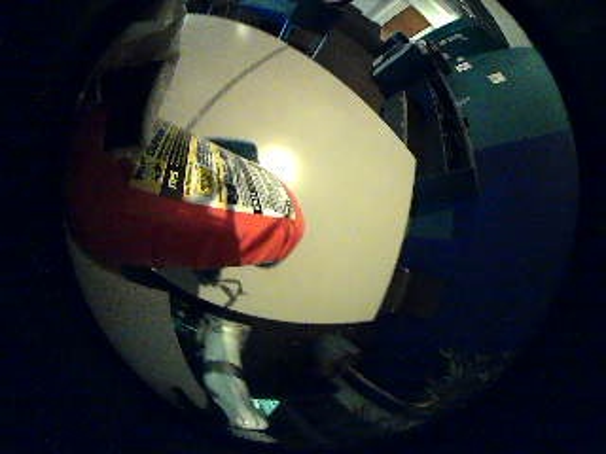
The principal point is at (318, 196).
Which lies at the greater depth: point (347, 95) or point (305, 296)? point (347, 95)
Pick the nearer of point (292, 261) and point (411, 103). point (292, 261)
Range to point (241, 101)? 0.305 m
I want to know how far point (398, 123) is from point (296, 70). 1.536 m
What distance separates point (398, 123) from the camera? 1.480 m
What's the depth of point (296, 70) in this frame? 0.400 m
